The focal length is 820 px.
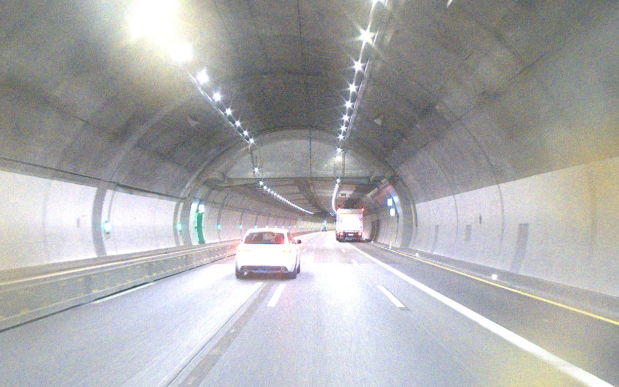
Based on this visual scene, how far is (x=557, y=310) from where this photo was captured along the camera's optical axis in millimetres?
15363

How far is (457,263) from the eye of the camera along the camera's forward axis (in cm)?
3376

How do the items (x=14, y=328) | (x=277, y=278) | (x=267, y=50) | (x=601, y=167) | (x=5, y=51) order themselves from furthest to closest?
1. (x=267, y=50)
2. (x=277, y=278)
3. (x=5, y=51)
4. (x=601, y=167)
5. (x=14, y=328)

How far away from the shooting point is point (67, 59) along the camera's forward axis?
24.2 m

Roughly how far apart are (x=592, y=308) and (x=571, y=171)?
22.8ft

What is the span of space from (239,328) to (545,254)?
46.5 ft

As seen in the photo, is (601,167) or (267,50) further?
(267,50)

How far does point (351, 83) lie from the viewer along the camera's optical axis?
121 ft

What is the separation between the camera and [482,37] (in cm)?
2121

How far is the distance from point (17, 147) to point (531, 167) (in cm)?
1601

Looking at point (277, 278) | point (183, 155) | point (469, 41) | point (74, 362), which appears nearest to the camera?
point (74, 362)

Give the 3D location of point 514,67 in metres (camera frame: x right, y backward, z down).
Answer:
(5.29, -21.03, -3.08)

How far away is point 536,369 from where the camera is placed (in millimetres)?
8892

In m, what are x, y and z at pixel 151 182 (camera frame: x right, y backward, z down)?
(-8.90, -46.27, -0.60)

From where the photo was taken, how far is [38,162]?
92.6 feet

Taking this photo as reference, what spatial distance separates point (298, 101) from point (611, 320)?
109 feet

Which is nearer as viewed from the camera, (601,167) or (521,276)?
(601,167)

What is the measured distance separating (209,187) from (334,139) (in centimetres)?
1083

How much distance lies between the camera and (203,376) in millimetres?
8350

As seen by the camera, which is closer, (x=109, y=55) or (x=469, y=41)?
(x=469, y=41)

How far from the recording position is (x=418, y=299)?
17.5 meters

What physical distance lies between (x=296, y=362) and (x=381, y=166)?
5091cm

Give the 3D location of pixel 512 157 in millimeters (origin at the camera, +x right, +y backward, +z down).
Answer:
(6746, -26999, -1132)
